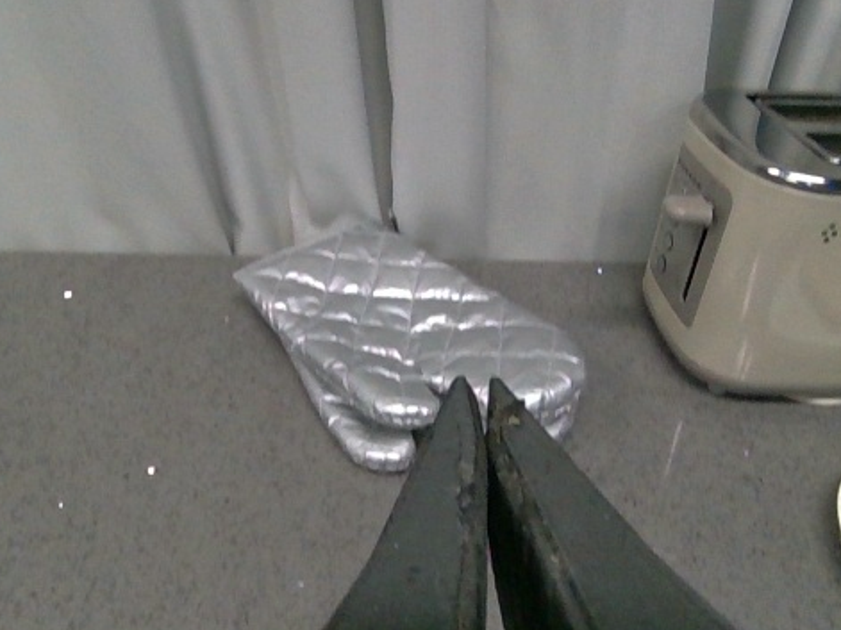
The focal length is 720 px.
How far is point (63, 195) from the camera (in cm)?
65.2
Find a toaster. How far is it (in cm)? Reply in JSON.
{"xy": [806, 277], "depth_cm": 45.5}
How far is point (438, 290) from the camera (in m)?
0.57
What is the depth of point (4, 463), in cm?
45.5
